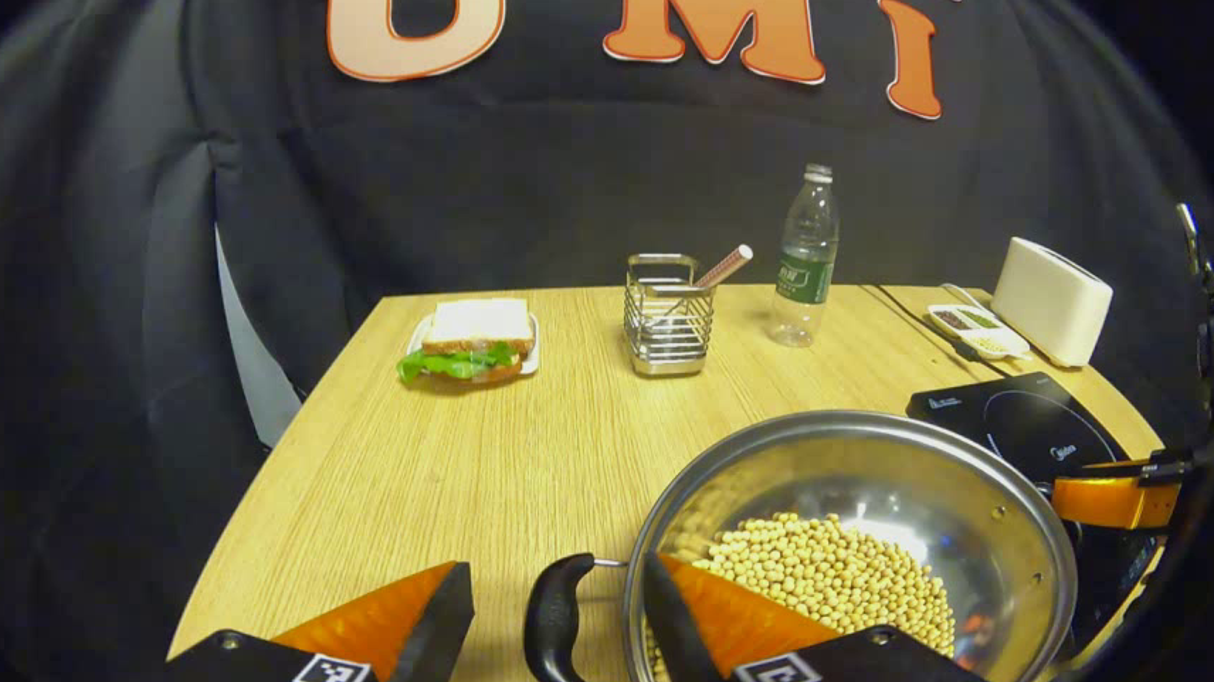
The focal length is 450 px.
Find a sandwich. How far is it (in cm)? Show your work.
Position in the image: (475, 348)
Endpoints: (421, 340), (535, 340)
Size in pixels = 535 − 421 = 114 px
Real size ≈ 11.0 cm
Distance = focal length × real size / size in pixels = 450 × 11.0 / 114 = 43.4 cm
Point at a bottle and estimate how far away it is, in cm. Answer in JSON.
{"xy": [810, 231], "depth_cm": 41.9}
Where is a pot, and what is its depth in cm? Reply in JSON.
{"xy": [880, 472], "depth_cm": 22.4}
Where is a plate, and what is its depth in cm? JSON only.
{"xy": [532, 359], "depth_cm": 46.7}
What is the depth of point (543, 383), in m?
0.443
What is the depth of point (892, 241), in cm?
67.3
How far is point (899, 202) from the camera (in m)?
0.623
